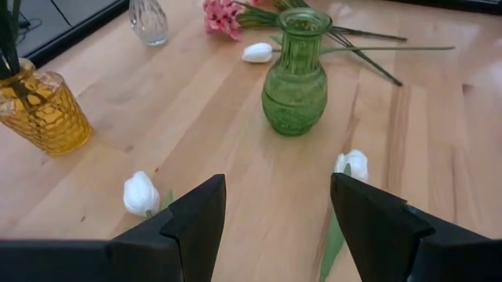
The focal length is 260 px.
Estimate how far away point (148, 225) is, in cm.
6.3
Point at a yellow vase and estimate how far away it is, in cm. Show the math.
Position in the image: (41, 112)
Edge pixels: (25, 137), (64, 80)
Size in pixels = sqrt((64 - 25)^2 + (137 - 80)^2) = 69 px
True size: about 7.4 cm
Distance from the camera = focal length * true size / size in pixels = 260 * 7.4 / 69 = 27.9 cm
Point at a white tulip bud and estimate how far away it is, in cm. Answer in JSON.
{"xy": [142, 198], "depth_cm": 23.8}
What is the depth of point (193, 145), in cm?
31.1
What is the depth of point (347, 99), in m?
0.361
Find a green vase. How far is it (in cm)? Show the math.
Position in the image: (295, 87)
Edge pixels: (270, 70), (324, 73)
Size in pixels = sqrt((324 - 270)^2 + (73 - 70)^2) = 54 px
True size: about 5.8 cm
Distance from the camera = focal length * true size / size in pixels = 260 * 5.8 / 54 = 27.9 cm
